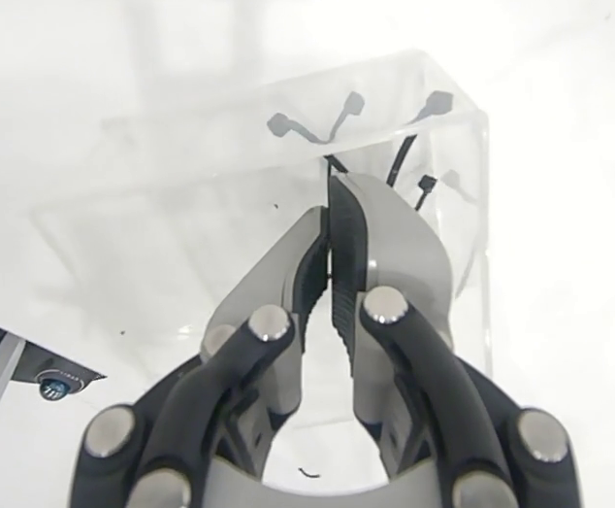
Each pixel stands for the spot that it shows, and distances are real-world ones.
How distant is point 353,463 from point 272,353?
171 millimetres

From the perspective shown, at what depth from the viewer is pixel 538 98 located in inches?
4.46

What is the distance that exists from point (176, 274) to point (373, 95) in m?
0.088

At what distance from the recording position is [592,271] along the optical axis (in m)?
0.155

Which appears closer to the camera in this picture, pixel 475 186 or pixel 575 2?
pixel 575 2

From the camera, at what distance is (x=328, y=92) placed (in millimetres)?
112

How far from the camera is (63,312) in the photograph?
163 mm

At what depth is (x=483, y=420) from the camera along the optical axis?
0.233 ft

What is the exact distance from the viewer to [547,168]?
0.128 metres

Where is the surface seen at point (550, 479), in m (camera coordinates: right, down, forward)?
(0.036, 0.032, 0.066)

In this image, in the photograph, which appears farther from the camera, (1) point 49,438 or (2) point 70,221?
(1) point 49,438

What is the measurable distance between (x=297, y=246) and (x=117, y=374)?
114 millimetres

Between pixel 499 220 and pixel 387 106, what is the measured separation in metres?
0.057

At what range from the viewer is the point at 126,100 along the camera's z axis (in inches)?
4.46

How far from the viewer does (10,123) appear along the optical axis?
118 millimetres

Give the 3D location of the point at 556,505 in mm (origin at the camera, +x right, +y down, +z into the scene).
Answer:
(35, 35, 64)

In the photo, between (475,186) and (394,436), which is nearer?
(394,436)
